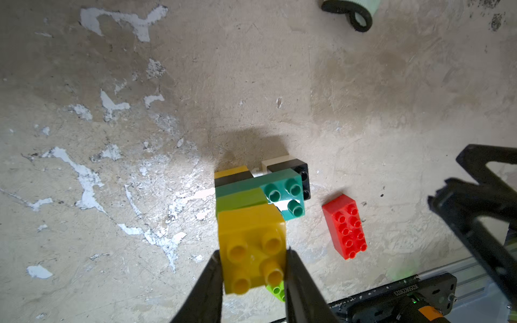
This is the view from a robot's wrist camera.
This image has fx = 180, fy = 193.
would the yellow brick seen at (252, 228) be more than 70 millimeters across

nope

Say the depth of the yellow brick seen at (252, 228). Report lengths in millimeters. Roughly is fine.

83

